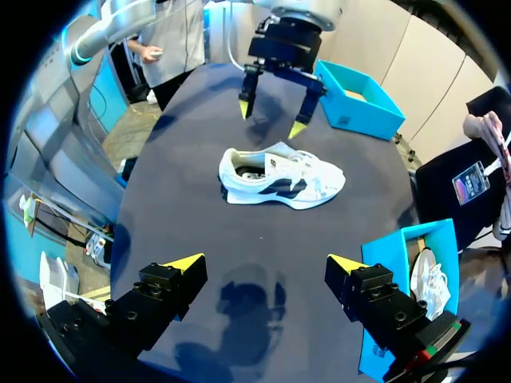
In the real world, how wide is the shoe at pixel (x=284, y=175)? Tell me briefly.
Answer: For the shoe at pixel (x=284, y=175), the width is 12.5 cm.
camera to the shoe at pixel (x=284, y=175) distance pls
Tell me briefly.
Answer: The range from the camera to the shoe at pixel (x=284, y=175) is 30.9 cm.
